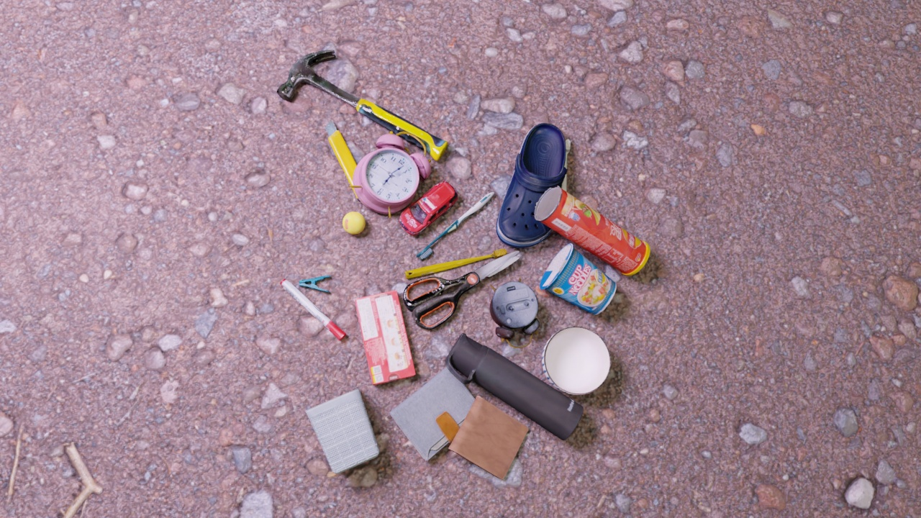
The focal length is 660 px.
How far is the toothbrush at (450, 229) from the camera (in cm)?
120.7
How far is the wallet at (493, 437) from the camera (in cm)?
111.4
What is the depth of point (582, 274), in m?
1.124
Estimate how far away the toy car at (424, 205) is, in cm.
119.4
